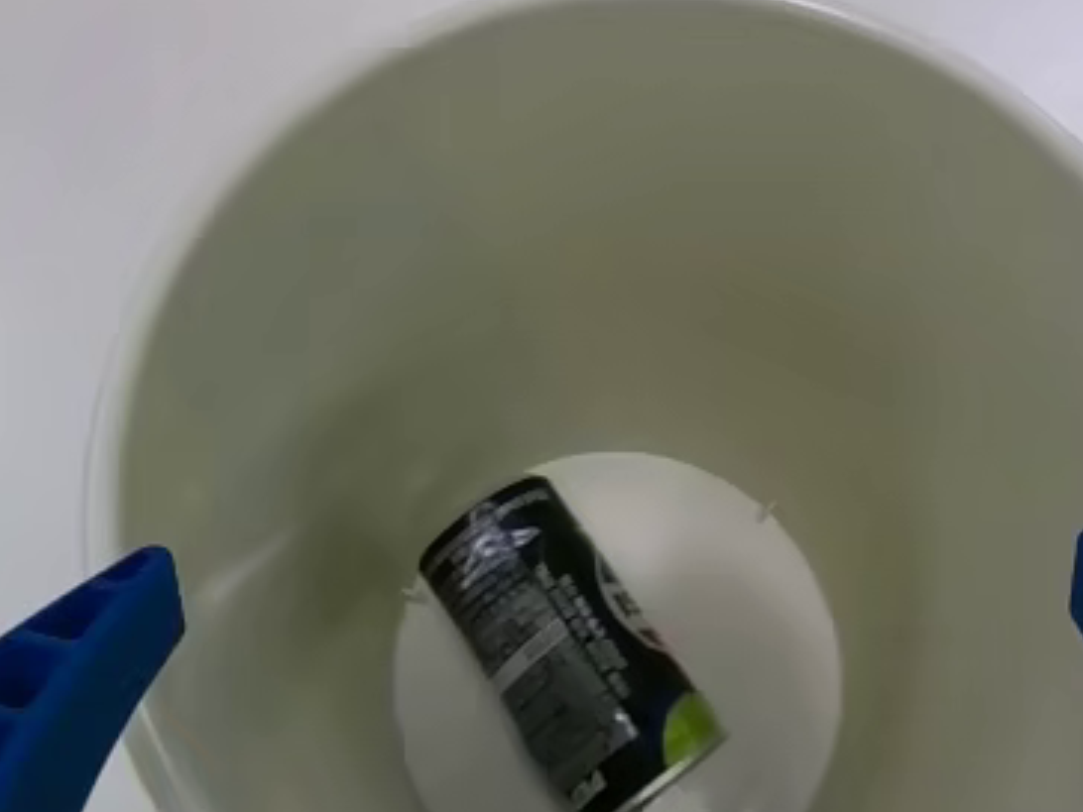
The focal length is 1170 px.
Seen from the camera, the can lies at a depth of 35 cm.
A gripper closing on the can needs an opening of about 5 cm.
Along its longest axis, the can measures 10 cm.
